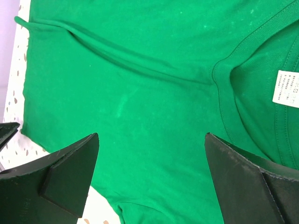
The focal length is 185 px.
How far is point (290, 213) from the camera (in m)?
0.06
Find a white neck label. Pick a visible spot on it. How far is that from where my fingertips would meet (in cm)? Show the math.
Where the fingertips would meet: at (151, 137), depth ≈ 14.9 cm
White neck label: at (288, 88), depth ≈ 17.2 cm
Ahead = object depth - fingertip depth = 17.2 - 14.9 = 2.3 cm
Right of the fingertips ≈ 12.9 cm
Down from the fingertips ≈ -4.3 cm
Total distance = √(ahead² + right² + down²) = √(2.3² + 12.9² + (-4.3)²) = 13.8 cm
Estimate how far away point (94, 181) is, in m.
0.34
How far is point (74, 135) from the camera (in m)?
0.37
